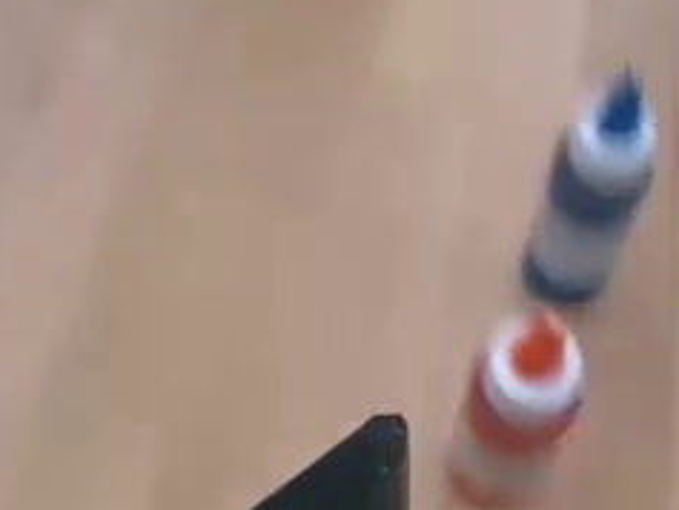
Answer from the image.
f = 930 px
Estimate the blue bottle's real width, not how big it looks in the image. No need to be exact.
31 mm

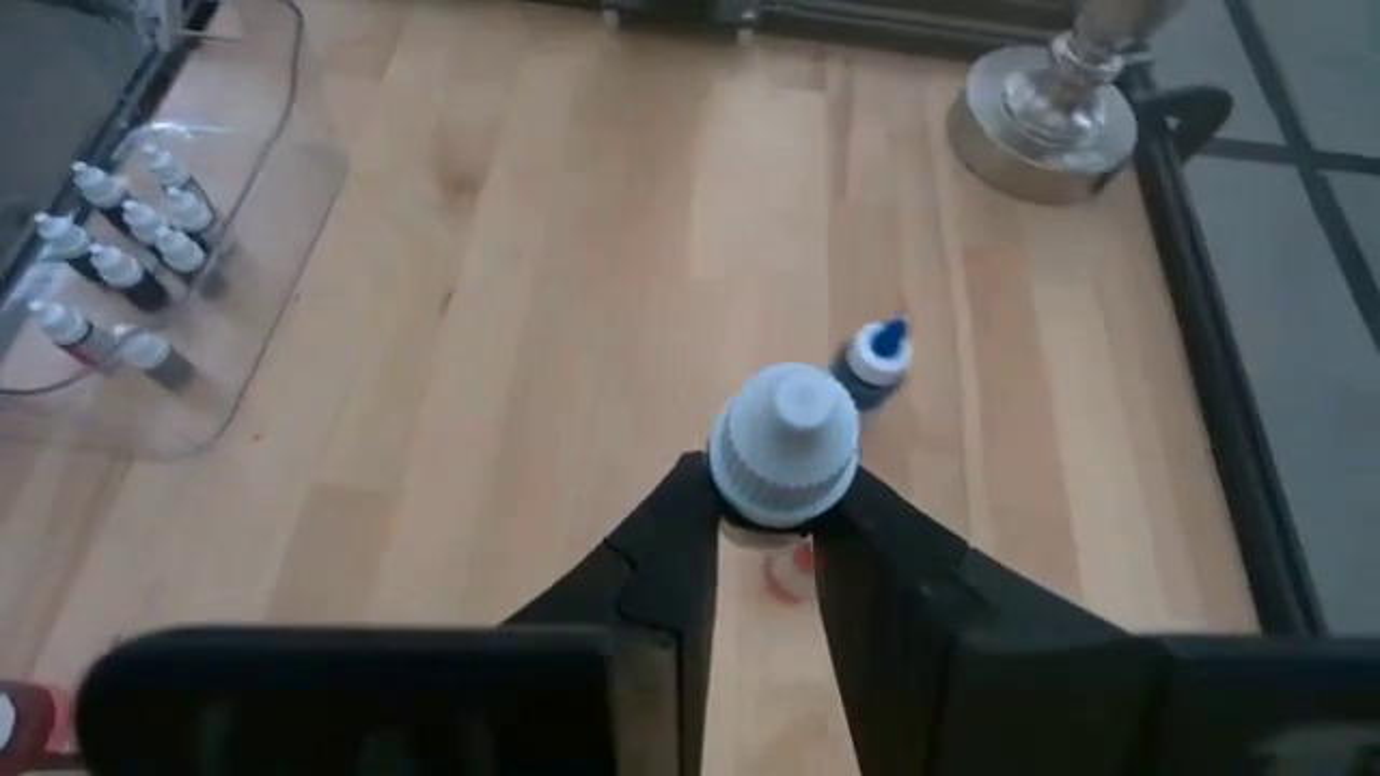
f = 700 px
Estimate the cap at [783, 438]'s real width, not how big it looks in the image. No need to be exact.
18 mm

